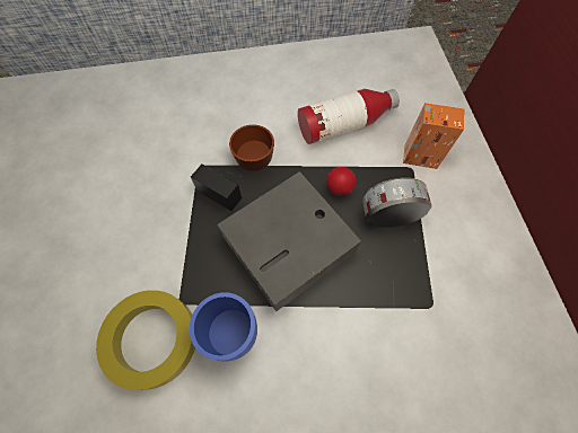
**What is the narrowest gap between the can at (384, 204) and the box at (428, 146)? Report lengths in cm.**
7 cm

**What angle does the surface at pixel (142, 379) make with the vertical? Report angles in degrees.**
90°

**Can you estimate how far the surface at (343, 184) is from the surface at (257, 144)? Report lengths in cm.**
16 cm

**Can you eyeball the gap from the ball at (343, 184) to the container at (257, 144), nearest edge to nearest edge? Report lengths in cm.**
9 cm

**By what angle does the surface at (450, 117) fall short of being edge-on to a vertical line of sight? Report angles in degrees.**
90°

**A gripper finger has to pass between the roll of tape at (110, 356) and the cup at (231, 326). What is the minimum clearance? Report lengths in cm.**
1 cm

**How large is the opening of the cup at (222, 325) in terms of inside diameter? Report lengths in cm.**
6 cm

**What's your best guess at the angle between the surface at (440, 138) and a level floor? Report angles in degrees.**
90°

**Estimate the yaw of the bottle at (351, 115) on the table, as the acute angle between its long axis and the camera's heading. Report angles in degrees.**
70°

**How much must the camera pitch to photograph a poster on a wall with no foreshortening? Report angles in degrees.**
65°

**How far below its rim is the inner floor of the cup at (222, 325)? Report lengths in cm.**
6 cm

